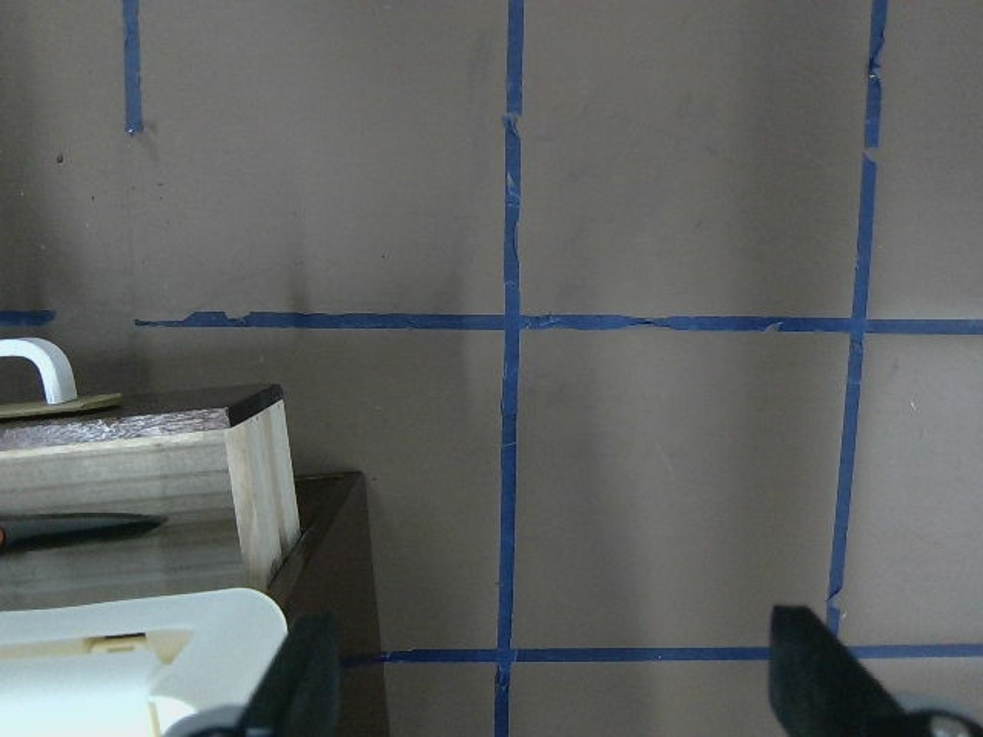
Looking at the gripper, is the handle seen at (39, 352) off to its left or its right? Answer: It's left for the handle seen at (39, 352).
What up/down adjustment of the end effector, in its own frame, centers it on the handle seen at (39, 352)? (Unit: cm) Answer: Move the gripper 5 centimetres up.
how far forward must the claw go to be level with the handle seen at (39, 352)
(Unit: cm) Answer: About 20 centimetres.
